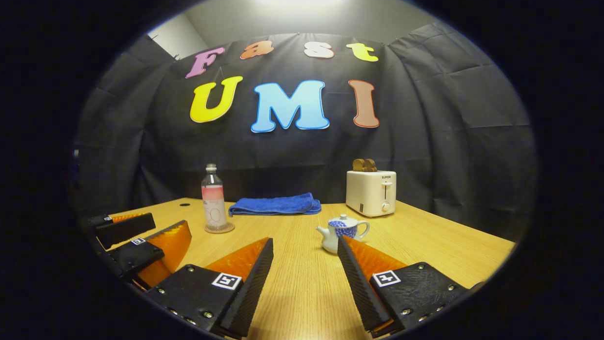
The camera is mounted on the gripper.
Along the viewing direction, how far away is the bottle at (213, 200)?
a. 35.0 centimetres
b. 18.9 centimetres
a. 35.0 centimetres
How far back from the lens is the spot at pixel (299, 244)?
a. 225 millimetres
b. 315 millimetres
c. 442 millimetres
b. 315 millimetres
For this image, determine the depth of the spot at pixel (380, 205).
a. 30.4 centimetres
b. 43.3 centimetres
b. 43.3 centimetres
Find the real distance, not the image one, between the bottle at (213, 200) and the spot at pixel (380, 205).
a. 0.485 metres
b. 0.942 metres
a. 0.485 metres
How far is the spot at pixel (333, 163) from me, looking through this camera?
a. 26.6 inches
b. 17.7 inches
a. 26.6 inches
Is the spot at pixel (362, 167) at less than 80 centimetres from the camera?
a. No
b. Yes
b. Yes
